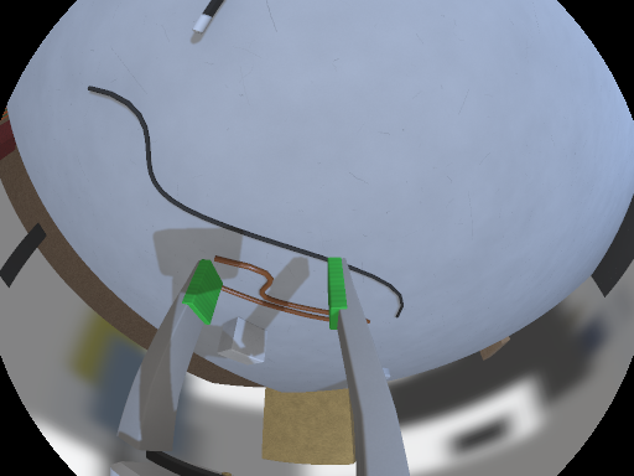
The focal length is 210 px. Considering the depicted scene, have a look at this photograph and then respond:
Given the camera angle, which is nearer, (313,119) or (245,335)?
(313,119)

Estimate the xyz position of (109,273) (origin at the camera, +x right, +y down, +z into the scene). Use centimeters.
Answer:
(-27.4, 4.7, 17.8)

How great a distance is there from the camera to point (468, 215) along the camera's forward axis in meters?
0.14

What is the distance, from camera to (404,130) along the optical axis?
0.10 m

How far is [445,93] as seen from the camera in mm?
83

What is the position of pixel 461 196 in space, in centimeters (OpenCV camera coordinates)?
(10.5, -3.0, 12.6)

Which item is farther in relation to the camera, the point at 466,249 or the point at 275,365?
the point at 275,365

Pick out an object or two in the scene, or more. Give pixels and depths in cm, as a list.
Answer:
- block (243, 341): 20.3 cm

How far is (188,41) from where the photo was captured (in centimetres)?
6.1

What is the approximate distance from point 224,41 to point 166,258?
177mm

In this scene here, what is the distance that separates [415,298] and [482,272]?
0.287ft

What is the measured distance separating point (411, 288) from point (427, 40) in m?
0.20

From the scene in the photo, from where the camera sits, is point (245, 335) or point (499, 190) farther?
point (245, 335)

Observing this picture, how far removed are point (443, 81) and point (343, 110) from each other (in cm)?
6.3

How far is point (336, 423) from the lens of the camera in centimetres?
92.2

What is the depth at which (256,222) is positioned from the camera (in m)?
0.14

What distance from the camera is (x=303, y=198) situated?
12.8 cm

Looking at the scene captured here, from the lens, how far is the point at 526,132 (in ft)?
0.28
